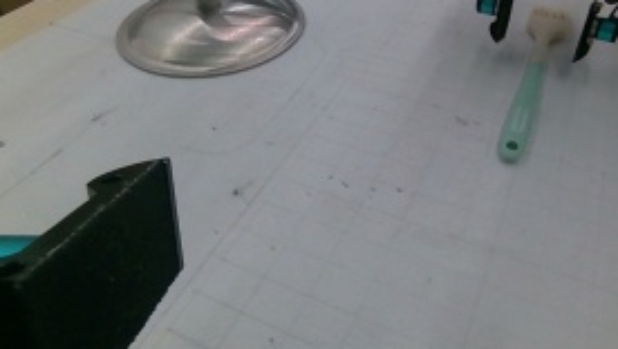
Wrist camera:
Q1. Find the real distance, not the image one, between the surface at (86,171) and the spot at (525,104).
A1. Around 27.4 centimeters.

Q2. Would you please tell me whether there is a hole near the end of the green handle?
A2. Yes, there is a small hole near the end of the green handle.

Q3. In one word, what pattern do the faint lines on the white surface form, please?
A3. Grid

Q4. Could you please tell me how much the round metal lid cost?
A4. I'm sorry, but the photo doesn't show what the lid cost, so I can't tell.

